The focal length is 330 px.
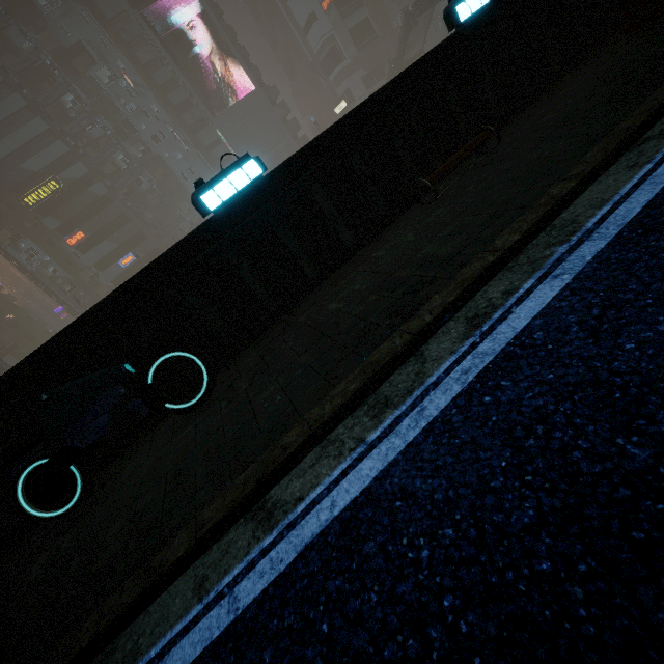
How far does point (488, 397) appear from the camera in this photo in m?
2.08

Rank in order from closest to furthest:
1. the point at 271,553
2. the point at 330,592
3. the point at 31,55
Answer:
the point at 330,592 < the point at 271,553 < the point at 31,55

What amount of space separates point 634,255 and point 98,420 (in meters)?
6.02

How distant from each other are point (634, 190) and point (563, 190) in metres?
0.72

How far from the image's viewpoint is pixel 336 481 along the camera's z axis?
7.50 feet

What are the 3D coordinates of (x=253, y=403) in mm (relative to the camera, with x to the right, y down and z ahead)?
(-944, 856, 4000)

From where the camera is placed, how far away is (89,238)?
152ft

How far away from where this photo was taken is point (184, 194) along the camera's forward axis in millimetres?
55750

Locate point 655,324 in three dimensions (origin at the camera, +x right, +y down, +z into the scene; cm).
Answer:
(176, -4, 181)

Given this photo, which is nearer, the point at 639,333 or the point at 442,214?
the point at 639,333

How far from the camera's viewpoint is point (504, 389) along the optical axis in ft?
6.74

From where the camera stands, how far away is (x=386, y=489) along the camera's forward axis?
201cm

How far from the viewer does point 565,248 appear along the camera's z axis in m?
2.74

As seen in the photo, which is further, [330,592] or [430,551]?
[330,592]

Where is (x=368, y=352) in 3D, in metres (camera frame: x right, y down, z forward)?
(0.37, 0.20, 3.33)

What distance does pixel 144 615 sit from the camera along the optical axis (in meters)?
2.44

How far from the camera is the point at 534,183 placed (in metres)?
4.04

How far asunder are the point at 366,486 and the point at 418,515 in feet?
1.37

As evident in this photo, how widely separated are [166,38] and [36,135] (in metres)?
34.9

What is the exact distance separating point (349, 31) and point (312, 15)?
7.17 m

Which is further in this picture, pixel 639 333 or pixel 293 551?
pixel 293 551

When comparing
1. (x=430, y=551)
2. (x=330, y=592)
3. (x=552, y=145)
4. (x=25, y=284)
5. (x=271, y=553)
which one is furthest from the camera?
(x=25, y=284)

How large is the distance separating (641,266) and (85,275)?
6158 cm
